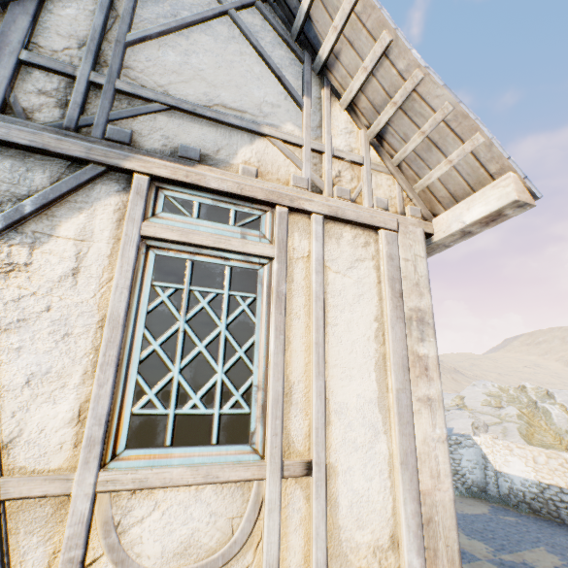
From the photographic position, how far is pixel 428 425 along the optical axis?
237 centimetres

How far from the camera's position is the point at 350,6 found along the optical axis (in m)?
2.67

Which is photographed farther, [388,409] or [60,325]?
[388,409]

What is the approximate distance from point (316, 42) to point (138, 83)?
178cm

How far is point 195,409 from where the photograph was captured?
1849 mm

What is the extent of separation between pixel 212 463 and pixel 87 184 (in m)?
1.89

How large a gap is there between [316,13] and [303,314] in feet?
9.33

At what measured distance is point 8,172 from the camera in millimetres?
1891

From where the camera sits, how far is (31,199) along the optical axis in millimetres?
1861

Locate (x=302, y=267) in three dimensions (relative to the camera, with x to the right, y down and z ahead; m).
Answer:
(0.14, -0.12, 2.39)

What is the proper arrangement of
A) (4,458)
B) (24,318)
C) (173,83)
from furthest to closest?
(173,83), (24,318), (4,458)

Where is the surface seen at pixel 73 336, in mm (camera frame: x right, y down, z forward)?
(-1180, 297, 1751)

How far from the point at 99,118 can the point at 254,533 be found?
9.51 feet

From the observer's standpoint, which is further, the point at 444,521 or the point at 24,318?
the point at 444,521

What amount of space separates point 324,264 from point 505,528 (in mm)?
17237

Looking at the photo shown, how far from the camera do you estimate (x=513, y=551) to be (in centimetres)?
1080

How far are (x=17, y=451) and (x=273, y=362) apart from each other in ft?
4.54

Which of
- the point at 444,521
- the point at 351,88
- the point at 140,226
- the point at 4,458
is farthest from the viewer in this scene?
the point at 351,88

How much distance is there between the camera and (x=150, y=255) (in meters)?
2.03

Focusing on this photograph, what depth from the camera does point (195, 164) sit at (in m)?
2.40

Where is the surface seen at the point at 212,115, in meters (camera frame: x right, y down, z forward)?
(-0.59, -1.38, 2.61)

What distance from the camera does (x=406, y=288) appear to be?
2.69m
